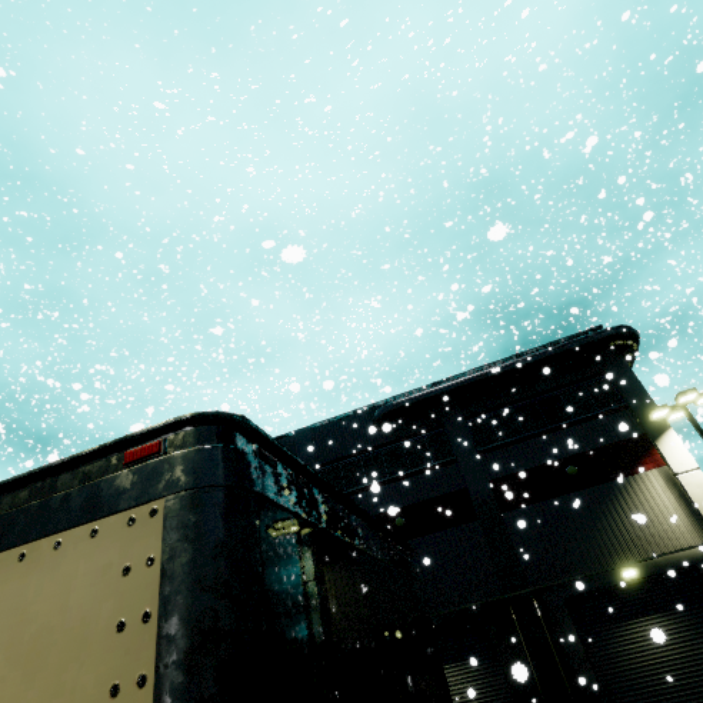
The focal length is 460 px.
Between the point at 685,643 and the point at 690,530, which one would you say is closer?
the point at 685,643

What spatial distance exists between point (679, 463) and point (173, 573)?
2306 centimetres

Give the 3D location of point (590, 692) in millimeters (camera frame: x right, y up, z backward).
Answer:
(8391, -11977, -16802)

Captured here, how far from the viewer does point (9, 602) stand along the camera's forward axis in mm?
1232

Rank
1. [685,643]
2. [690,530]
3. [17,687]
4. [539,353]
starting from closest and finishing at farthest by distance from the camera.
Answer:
1. [17,687]
2. [685,643]
3. [690,530]
4. [539,353]

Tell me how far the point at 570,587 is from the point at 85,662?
2141 centimetres

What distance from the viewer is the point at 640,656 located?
56.1 feet

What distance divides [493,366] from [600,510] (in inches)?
296

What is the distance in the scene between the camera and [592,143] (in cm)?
609

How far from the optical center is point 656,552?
1814cm

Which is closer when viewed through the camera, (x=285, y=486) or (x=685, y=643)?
(x=285, y=486)

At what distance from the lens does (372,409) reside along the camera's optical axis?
25159 mm

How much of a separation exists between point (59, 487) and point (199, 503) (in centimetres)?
56

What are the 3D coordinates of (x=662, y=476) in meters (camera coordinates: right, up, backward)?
(12.77, -5.16, -19.30)

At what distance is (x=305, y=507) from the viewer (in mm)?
1650

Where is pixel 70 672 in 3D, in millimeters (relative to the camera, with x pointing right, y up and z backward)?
(-649, -741, -1082)

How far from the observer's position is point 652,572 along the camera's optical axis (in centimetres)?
1788

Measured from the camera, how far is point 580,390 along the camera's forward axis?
72.8 feet

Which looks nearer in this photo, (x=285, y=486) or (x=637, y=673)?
(x=285, y=486)

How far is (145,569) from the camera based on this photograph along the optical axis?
1152 millimetres

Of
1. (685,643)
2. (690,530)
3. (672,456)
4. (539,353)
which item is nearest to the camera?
(685,643)

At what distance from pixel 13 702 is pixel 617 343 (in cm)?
2448

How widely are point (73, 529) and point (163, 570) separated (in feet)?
1.16
